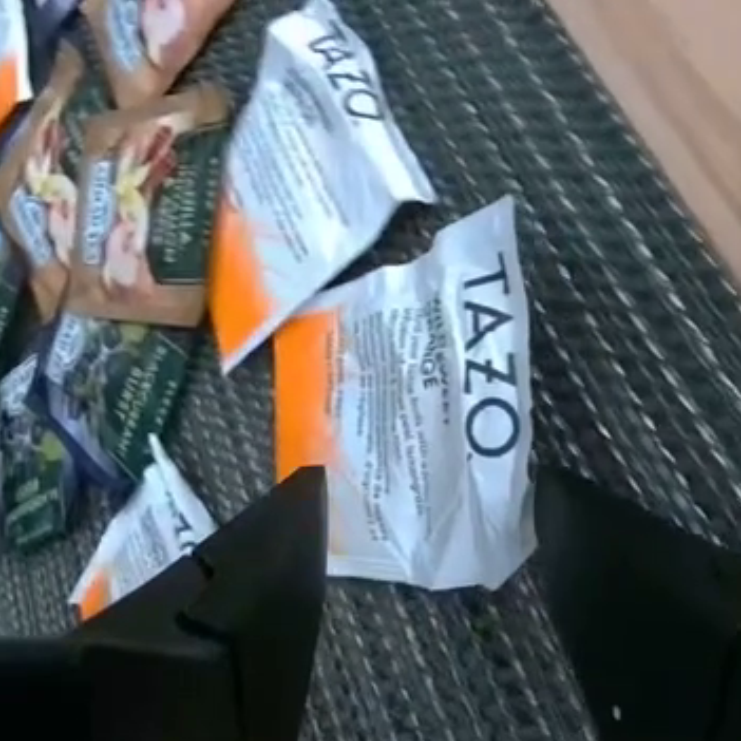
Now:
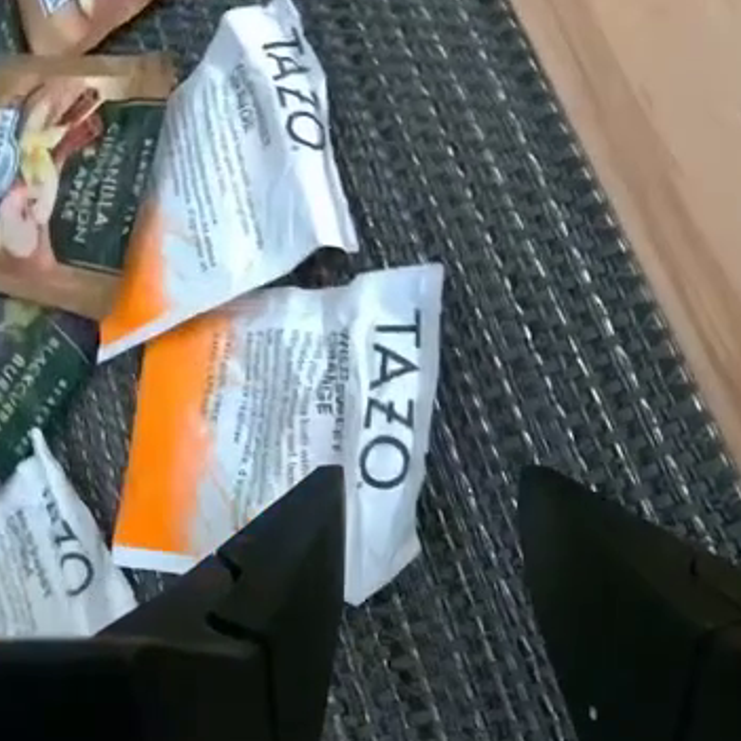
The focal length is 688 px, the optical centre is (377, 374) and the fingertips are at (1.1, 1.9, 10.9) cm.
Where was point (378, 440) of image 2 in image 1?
[482, 404]
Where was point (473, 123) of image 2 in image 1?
[489, 76]
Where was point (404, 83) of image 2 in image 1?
[422, 55]
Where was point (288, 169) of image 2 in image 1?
[353, 144]
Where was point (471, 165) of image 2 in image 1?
[492, 117]
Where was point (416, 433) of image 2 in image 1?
[520, 389]
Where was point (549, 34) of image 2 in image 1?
out of view
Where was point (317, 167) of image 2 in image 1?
[380, 134]
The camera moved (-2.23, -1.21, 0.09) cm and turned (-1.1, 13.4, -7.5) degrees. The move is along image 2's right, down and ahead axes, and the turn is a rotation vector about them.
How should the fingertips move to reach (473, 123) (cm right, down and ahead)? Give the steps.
Same point in image 1: (489, 76)
Lens distortion: small
With the camera's turn undone = (489, 76) rotated by (1.1, -13.4, 7.5) degrees = (366, 72)
Disparity in x = 366 − 473 = -107 px
Pixels from centre = 366 − 377 = -11 px
Depth = (focal length × move right − pixels from centre × move ahead) ÷ disparity = (688 × (-2.23) − (-11) × 0.09) ÷ (-107) = (-1534.24 − (-0.99)) ÷ (-107) = -1533.25 ÷ (-107) = 14.3 cm
Right of the camera = (x − centre x) × depth ÷ focal length = (473 − 377) × 14.3 ÷ 688 = 2.0 cm
Down from the camera = (y − centre y) × depth ÷ focal length = (123 − 374) × 14.3 ÷ 688 = -5.2 cm
Offset = (right, down, depth) − fingertips = (2.0, -5.2, 14.3) − (1.1, 1.9, 10.9) = (0.9, -7.1, 3.4) cm
Between the fingers? no
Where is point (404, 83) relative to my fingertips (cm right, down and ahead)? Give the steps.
Same point in image 1: (422, 55)
Lens distortion: small
With the camera's turn undone = (422, 55) rotated by (1.1, -13.4, 7.5) degrees = (303, 35)
Disparity in x = 303 − 404 = -101 px
Pixels from centre = 303 − 377 = -74 px
Depth = (focal length × move right − pixels from centre × move ahead) ÷ disparity = (688 × (-2.23) − (-74) × 0.09) ÷ (-101) = (-1534.24 − (-6.66)) ÷ (-101) = -1527.58 ÷ (-101) = 15.1 cm
Right of the camera = (x − centre x) × depth ÷ focal length = (404 − 377) × 15.1 ÷ 688 = 0.6 cm
Down from the camera = (y − centre y) × depth ÷ focal length = (83 − 374) × 15.1 ÷ 688 = -6.4 cm
Offset = (right, down, depth) − fingertips = (0.6, -6.4, 15.1) − (1.1, 1.9, 10.9) = (-0.5, -8.3, 4.2) cm
Between the fingers? no
